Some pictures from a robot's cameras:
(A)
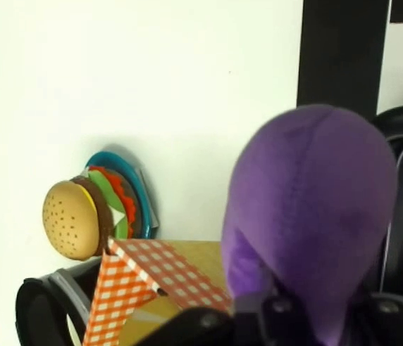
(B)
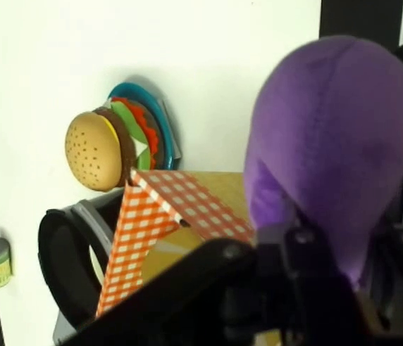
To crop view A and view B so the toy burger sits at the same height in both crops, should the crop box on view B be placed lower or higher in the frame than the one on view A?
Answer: Higher.
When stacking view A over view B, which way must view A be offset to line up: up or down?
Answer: Up.
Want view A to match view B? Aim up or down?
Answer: Down.
